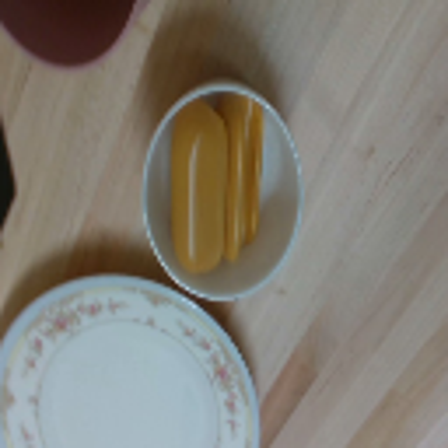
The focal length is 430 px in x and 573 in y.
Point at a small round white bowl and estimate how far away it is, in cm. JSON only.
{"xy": [281, 190], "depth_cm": 32.5}
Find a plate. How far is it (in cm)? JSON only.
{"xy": [99, 362], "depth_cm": 38.0}
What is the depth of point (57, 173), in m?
0.326
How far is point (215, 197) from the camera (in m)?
0.299
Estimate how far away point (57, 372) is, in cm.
38.1
